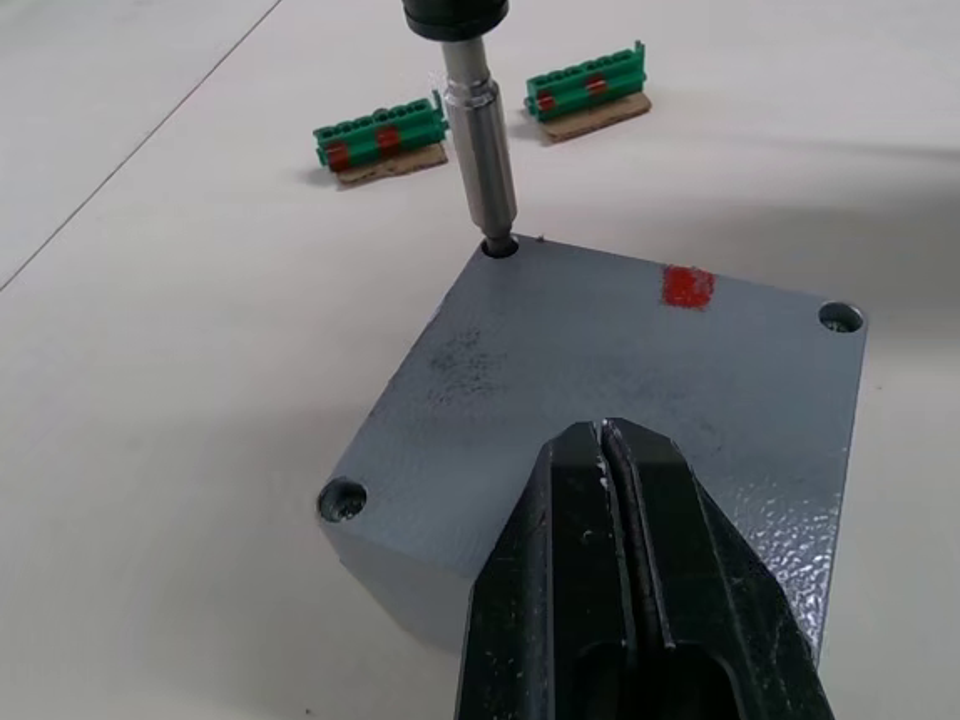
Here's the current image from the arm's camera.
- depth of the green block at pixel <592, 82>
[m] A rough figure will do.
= 0.24
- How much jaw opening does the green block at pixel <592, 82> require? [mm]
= 15
